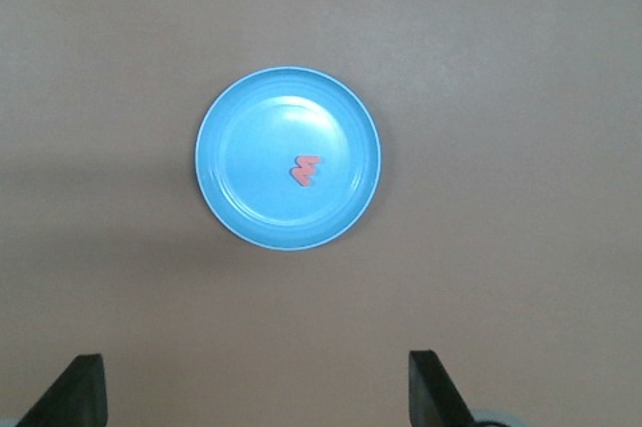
For the fingertips to be even with the blue plate seen at (x=287, y=152), the arm must advance 40.8 centimeters.
Lining up the fingers on the blue plate seen at (x=287, y=152) means moving them 0.9 centimeters to the right and 3.3 centimeters up.
